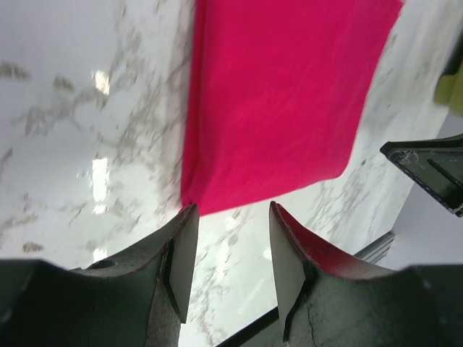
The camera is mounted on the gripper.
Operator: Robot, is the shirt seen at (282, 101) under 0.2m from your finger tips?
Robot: yep
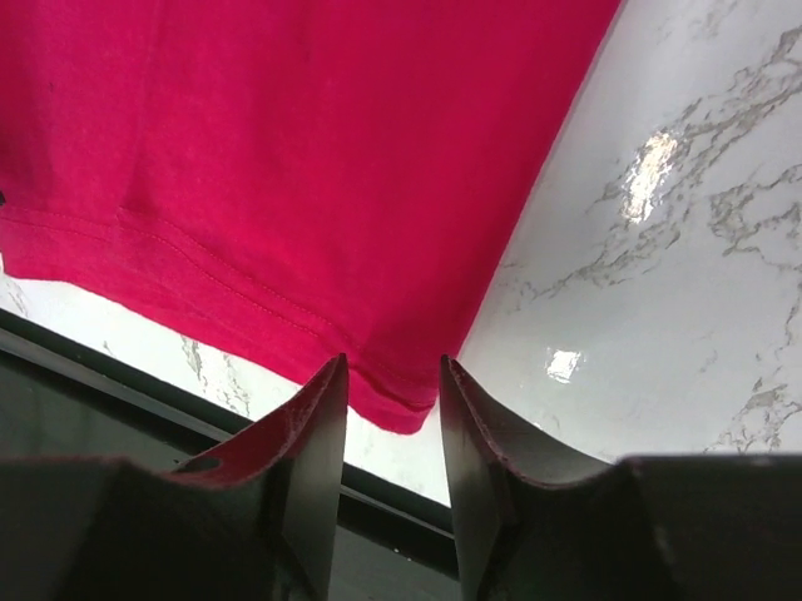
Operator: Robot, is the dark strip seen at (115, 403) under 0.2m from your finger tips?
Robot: yep
